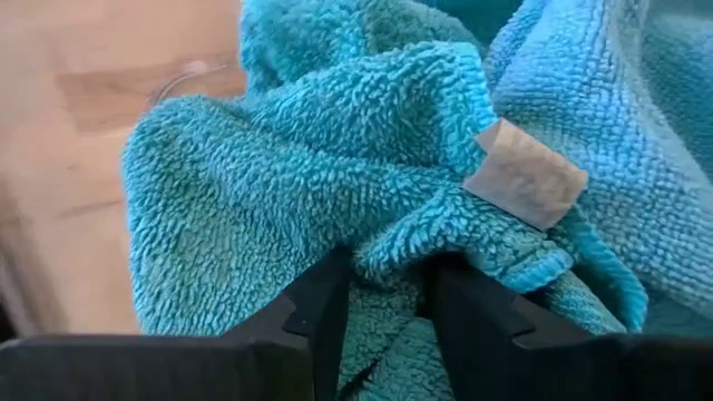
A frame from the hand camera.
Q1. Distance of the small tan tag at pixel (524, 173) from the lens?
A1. 8.4 cm

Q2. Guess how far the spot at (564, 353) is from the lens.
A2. 4.7 cm

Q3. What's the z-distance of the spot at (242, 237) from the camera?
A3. 10.3 cm

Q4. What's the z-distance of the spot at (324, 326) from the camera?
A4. 6.7 cm

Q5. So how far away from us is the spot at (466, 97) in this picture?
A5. 8.9 cm

